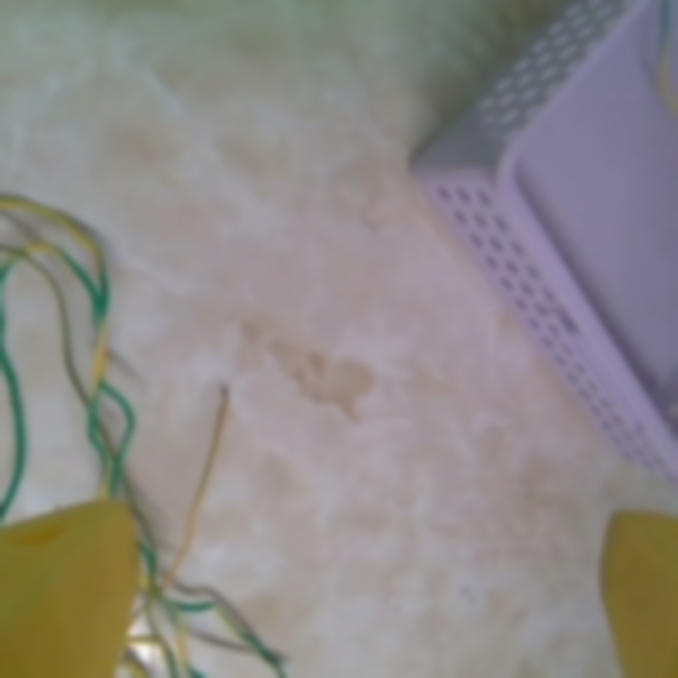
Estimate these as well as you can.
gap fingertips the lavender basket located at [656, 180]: 382 millimetres
